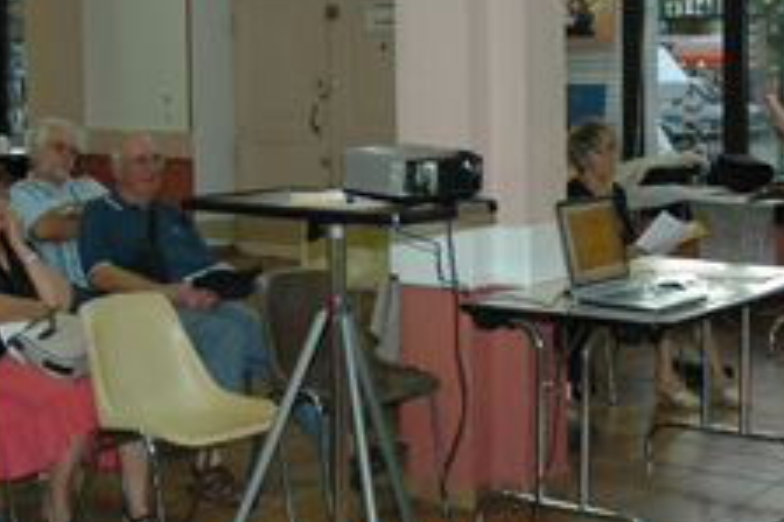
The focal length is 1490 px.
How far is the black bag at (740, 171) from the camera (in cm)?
722.7
